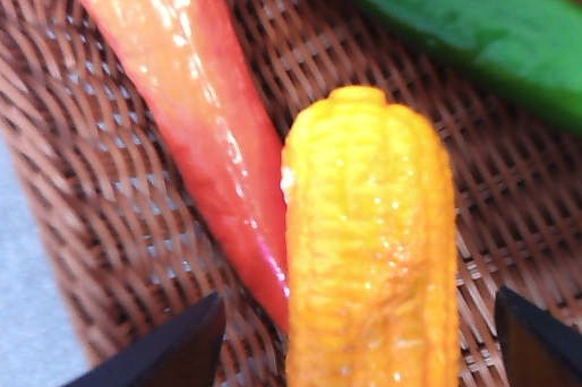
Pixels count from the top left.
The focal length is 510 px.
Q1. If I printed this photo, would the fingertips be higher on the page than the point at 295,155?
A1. No.

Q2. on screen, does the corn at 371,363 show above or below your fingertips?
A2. In the photo, the corn at 371,363 is below the fingertips.

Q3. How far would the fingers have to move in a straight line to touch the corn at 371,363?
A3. Distance is 1.4 cm.

